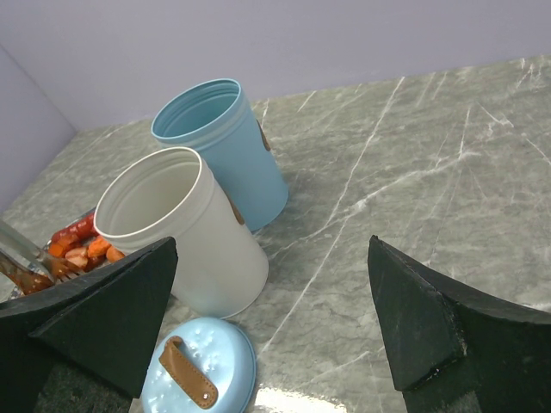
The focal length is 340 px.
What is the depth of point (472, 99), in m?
0.457
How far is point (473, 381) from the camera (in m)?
0.066
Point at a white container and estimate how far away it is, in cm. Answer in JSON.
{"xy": [167, 195], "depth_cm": 34.9}
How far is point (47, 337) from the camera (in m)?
0.069
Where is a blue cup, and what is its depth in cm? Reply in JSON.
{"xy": [232, 154], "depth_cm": 35.4}
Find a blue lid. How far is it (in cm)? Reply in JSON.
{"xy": [217, 348], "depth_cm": 30.9}
